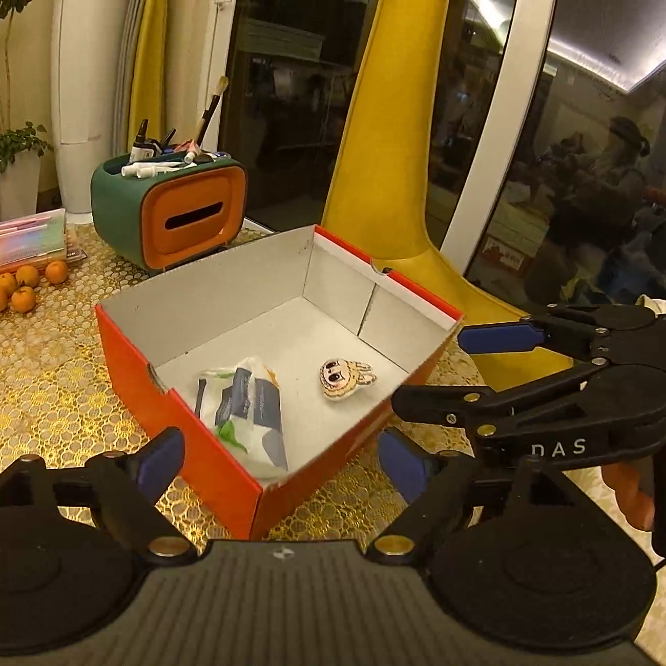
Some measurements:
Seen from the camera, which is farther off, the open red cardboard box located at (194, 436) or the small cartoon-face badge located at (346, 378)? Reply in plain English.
The small cartoon-face badge is further.
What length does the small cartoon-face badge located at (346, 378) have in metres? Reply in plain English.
Probably 0.06 m.
